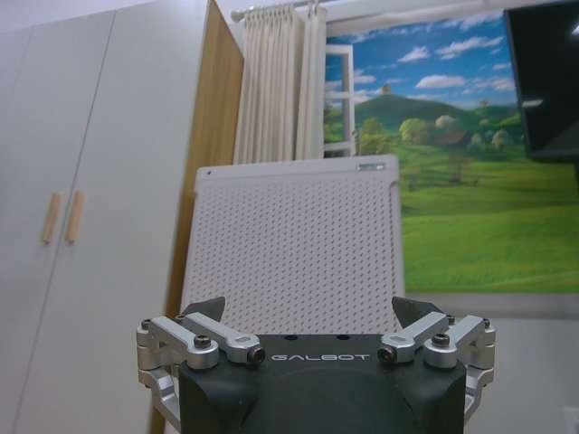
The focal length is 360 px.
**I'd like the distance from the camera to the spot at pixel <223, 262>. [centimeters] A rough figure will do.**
Approximately 92 cm

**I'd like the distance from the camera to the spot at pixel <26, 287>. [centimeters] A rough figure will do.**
Approximately 109 cm

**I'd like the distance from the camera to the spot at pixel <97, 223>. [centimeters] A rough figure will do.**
Approximately 110 cm

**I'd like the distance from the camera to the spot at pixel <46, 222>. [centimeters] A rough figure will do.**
Approximately 113 cm

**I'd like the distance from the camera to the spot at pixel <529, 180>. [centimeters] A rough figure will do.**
Approximately 131 cm

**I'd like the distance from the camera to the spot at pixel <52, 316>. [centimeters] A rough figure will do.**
Approximately 103 cm

